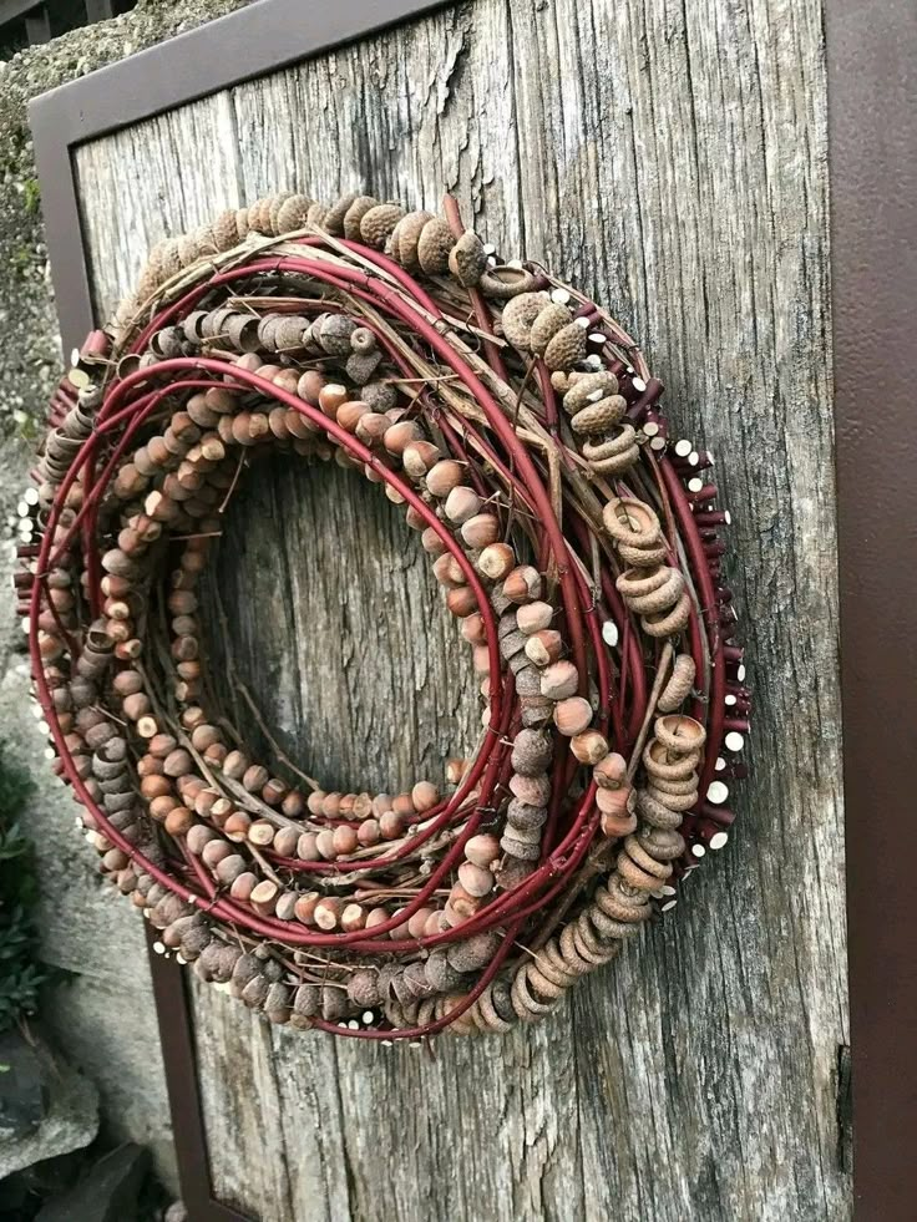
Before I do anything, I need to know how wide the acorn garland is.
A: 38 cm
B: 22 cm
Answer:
A: 38 cm
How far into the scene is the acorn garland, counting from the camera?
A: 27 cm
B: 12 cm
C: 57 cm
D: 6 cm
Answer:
C: 57 cm
